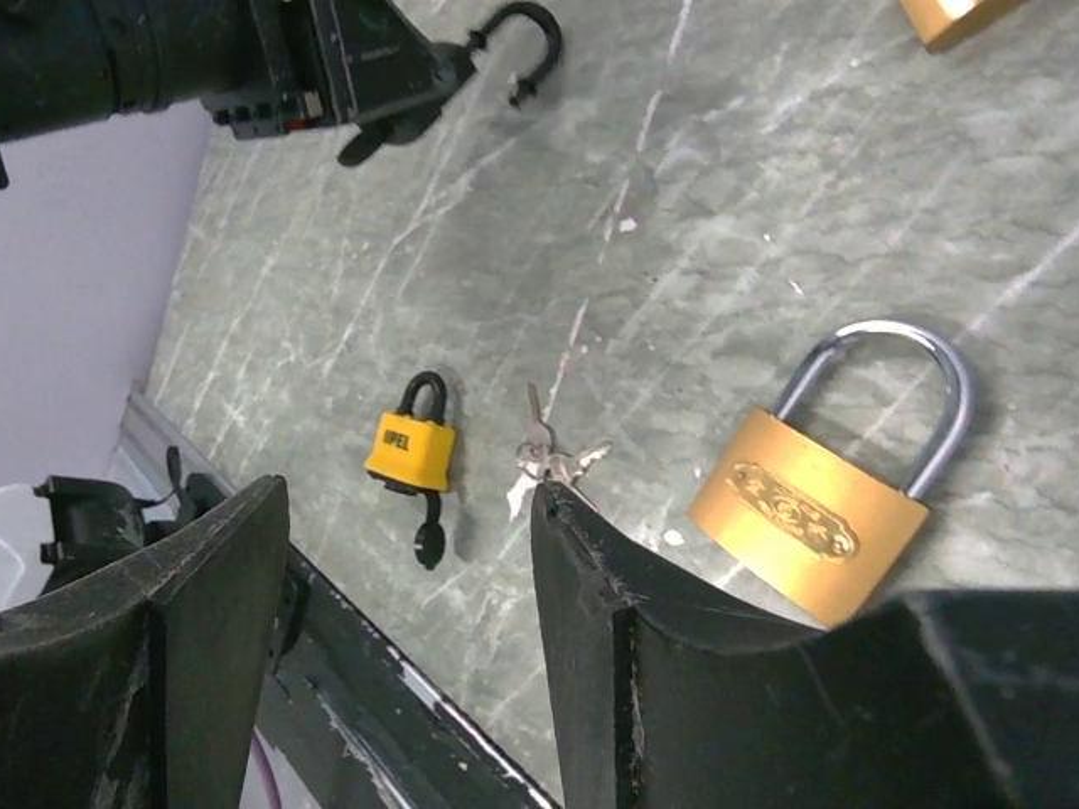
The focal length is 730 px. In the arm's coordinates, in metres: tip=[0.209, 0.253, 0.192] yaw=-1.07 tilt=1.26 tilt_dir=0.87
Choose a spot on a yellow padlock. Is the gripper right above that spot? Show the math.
Yellow padlock: at (811, 521)
Going straight down, the gripper lands at: (776, 521)
Gap right in the picture ≈ 0.011 m
Gap up in the picture ≈ 0.000 m
Picture right, in the arm's axes = (cos(yaw), sin(yaw)) = (cos(-1.07), sin(-1.07)) = (0.480, -0.877)
Picture up, in the arm's axes = (-sin(yaw), cos(yaw)) = (0.877, 0.480)
Move = gap right * picture right + gap up * picture up = 0.011 * (0.480, -0.877) + 0.000 * (0.877, 0.480) = (0.005, -0.010) m
Target = tip + move = (0.209, 0.253) + (0.005, -0.010) = (0.214, 0.243) m
Distance to move = sqrt(0.005^2 + (-0.010)^2) = 0.011 m
Lined up (within 0.02 m)? 0.011 < 0.02, so yes
